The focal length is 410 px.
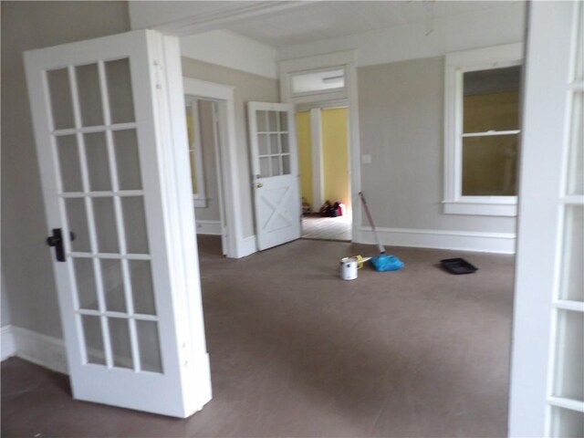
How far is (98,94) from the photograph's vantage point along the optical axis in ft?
6.82

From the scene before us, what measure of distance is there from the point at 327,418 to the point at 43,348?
197 cm

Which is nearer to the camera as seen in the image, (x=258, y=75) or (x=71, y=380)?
(x=71, y=380)

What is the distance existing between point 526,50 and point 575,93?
18 cm

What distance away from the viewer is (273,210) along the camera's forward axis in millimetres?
5961

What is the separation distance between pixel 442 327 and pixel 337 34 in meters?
4.03

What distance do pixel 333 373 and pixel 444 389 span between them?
645 mm

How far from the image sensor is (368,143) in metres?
5.67

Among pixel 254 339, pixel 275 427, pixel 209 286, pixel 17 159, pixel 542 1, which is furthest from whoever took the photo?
pixel 209 286

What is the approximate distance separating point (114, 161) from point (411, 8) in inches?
156

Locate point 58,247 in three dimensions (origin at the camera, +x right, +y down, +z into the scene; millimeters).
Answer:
(-1248, 154, 2213)

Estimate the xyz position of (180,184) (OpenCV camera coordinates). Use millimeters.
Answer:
(-555, -170, 2051)

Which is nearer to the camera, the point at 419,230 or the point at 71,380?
the point at 71,380

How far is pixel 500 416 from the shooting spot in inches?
81.7

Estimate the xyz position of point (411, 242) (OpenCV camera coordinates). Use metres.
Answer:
(1.62, 0.31, 5.59)

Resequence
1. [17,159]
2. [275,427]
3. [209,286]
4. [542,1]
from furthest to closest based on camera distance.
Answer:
[209,286] → [17,159] → [275,427] → [542,1]

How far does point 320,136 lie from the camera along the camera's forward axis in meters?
9.06

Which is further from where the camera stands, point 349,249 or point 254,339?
point 349,249

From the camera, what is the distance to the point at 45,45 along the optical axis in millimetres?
2291

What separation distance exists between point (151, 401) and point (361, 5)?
423 centimetres

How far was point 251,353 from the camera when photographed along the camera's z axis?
2.87 meters

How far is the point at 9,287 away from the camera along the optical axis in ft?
9.53

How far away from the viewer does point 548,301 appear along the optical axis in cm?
126
